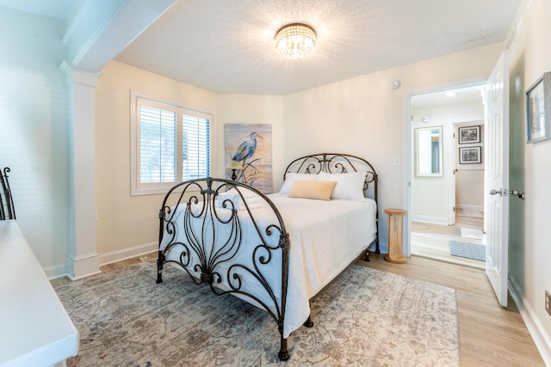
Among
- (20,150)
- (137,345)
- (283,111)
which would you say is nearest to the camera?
(137,345)

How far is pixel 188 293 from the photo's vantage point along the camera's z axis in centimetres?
218

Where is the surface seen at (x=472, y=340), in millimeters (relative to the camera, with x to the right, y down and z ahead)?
(1291, 1034, 1583)

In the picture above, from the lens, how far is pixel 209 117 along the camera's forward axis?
4.11m

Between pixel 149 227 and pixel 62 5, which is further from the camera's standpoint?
pixel 149 227

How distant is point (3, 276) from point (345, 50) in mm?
3160

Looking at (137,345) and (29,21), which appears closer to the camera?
(137,345)

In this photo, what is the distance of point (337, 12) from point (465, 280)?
2.86 metres

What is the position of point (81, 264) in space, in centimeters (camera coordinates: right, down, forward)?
(-205, 85, 255)

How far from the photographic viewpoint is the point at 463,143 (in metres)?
5.66

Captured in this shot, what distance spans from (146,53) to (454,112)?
5.68 meters

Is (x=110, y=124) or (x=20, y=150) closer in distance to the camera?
(x=20, y=150)

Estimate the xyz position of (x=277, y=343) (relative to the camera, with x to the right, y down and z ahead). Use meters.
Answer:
(0.01, 1.03, 1.56)

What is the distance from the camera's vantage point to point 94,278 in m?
2.51

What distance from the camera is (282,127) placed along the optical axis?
4371 millimetres

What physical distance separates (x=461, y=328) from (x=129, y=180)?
3.66 metres

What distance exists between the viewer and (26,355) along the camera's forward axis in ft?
1.17

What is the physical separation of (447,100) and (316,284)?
509cm

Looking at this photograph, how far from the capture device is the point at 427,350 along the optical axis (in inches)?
58.5

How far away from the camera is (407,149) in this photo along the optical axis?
3.14 meters

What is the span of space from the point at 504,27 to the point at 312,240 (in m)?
2.81

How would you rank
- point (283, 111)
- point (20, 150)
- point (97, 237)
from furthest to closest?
point (283, 111) > point (97, 237) > point (20, 150)

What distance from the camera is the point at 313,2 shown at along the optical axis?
1.98 metres
